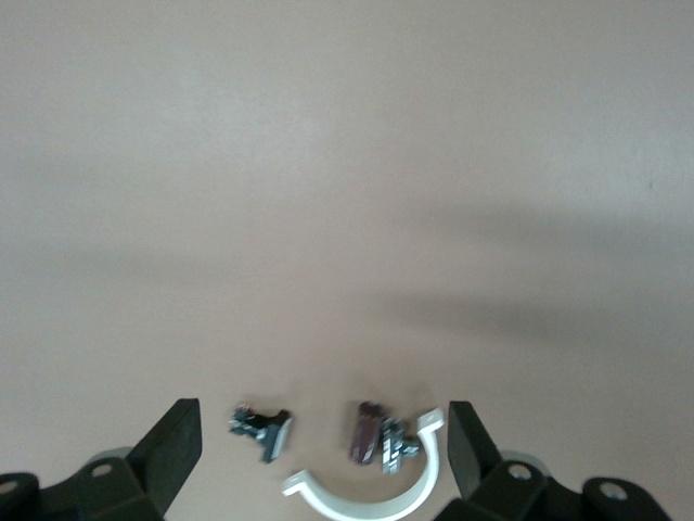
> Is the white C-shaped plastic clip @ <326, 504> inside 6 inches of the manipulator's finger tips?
no
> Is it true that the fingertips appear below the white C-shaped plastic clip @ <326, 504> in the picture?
no
